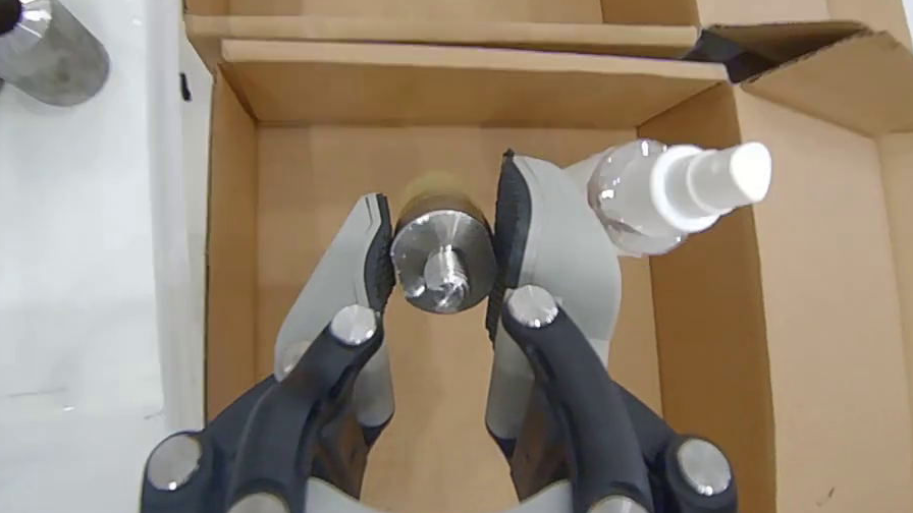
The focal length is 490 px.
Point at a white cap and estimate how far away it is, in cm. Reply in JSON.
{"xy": [697, 184], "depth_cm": 13.1}
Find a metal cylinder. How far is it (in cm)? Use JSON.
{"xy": [0, 16], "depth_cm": 17.6}
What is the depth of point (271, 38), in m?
0.174
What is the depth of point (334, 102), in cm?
21.4
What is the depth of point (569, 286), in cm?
9.8
